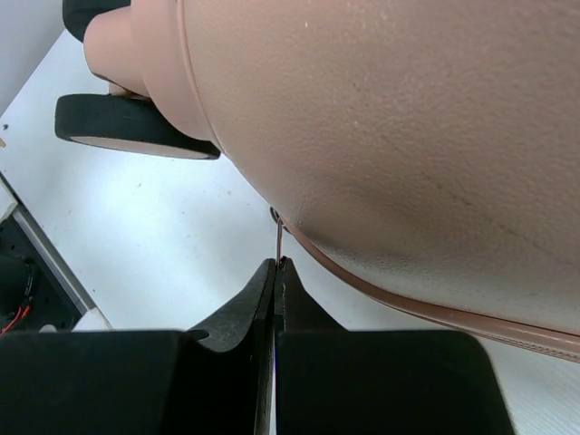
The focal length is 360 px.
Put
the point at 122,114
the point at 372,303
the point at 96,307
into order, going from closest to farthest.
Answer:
1. the point at 122,114
2. the point at 372,303
3. the point at 96,307

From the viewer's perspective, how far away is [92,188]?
399 millimetres

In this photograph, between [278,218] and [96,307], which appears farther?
[96,307]

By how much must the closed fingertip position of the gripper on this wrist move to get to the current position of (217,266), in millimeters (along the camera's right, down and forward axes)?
(-58, 21, 157)

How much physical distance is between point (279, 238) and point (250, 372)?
0.230 metres

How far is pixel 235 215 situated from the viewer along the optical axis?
31.3 centimetres

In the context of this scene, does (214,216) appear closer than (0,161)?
Yes

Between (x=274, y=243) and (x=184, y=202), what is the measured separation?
0.107 meters

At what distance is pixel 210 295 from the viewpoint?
301 millimetres

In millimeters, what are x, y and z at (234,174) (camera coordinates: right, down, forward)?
(-52, -41, 326)

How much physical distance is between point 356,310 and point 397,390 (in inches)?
9.02

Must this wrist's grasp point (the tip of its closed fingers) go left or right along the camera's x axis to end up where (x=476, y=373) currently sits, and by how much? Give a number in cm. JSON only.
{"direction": "right", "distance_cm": 2.1}

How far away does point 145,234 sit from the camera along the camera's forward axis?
13.73 inches

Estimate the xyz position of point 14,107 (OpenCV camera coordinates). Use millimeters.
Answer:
(-407, -165, 519)

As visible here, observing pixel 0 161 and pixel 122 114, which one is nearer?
pixel 122 114

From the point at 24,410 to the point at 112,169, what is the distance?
41.1 cm

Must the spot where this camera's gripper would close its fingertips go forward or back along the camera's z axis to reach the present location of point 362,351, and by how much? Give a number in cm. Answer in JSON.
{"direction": "back", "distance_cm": 11.7}

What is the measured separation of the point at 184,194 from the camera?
34.3 cm

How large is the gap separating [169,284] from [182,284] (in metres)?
0.014

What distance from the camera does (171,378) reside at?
1.24 inches

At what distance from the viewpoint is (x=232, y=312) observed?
9.0 cm

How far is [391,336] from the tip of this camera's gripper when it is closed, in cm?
11.7

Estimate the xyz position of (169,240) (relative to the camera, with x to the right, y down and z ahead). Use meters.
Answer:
(-0.114, 0.019, 0.334)

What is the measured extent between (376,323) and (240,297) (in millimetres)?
167

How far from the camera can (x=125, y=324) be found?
329 millimetres

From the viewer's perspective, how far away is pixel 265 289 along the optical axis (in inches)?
4.21

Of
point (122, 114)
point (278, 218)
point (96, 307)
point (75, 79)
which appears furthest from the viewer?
point (75, 79)
